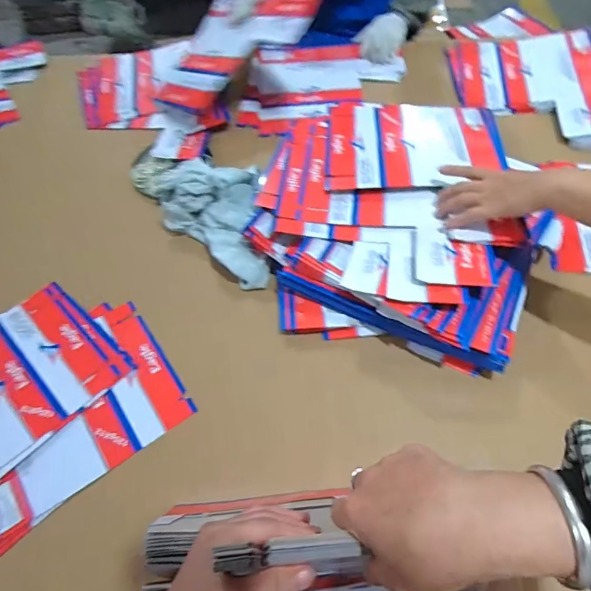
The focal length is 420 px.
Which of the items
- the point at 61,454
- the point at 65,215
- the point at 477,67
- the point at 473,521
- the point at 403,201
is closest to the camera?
the point at 473,521

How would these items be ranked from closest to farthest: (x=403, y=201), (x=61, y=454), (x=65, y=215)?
(x=61, y=454)
(x=403, y=201)
(x=65, y=215)

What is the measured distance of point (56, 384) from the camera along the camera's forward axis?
24.99 inches

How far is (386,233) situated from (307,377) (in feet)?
0.847

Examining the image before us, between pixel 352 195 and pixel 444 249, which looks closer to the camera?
pixel 444 249

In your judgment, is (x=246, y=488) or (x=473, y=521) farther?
(x=246, y=488)

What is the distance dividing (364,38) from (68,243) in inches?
37.03

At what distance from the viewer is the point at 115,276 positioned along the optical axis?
1.309 m

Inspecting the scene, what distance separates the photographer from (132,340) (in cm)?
67.5

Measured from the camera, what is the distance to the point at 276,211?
69.2 centimetres

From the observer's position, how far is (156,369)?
25.61 inches

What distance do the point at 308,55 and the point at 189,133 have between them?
39.0 centimetres

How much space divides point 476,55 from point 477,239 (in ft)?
2.245

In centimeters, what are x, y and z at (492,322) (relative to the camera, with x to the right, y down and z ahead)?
(27.7, 3.9, 59.6)

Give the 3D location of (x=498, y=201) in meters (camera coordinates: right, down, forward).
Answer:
(0.278, -0.129, 0.579)

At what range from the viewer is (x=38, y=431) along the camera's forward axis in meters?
0.615

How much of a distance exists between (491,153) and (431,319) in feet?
1.101

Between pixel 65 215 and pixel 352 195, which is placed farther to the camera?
pixel 65 215

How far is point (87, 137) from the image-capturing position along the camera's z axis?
1.220 metres

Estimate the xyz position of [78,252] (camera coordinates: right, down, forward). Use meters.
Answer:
(-0.614, -0.122, 1.199)

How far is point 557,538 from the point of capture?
0.198 m

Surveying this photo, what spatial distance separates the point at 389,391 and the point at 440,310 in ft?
0.527

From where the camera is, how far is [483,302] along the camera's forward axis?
23.65 inches
